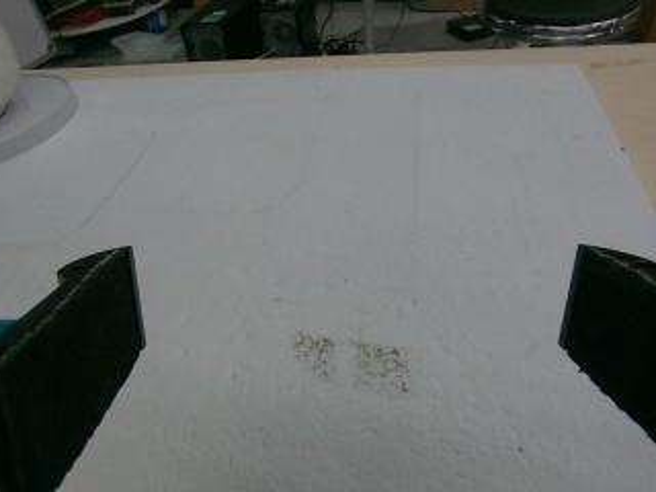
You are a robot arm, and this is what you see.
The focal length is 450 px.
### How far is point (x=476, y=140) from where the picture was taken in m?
Roughly 0.304 m.

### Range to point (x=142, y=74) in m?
Estimated at 0.456 m.

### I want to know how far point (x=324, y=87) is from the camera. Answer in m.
Approximately 0.379 m.

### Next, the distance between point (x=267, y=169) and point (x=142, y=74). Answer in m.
Roughly 0.256 m.

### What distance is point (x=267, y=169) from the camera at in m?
That's 0.298 m.

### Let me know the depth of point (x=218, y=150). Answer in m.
The depth is 0.322 m.

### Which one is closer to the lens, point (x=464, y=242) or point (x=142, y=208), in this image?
It's point (x=464, y=242).

